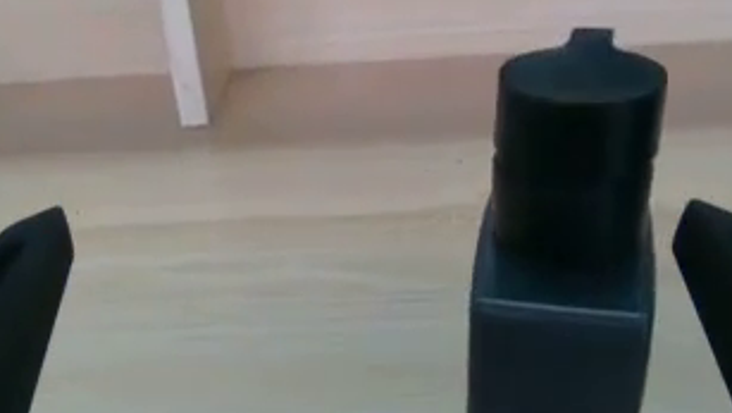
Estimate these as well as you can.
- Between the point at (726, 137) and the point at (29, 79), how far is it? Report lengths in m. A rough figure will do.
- Approximately 0.46 m
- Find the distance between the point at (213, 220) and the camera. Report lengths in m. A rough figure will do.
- Approximately 0.37 m
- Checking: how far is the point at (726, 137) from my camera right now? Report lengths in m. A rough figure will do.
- Approximately 0.41 m
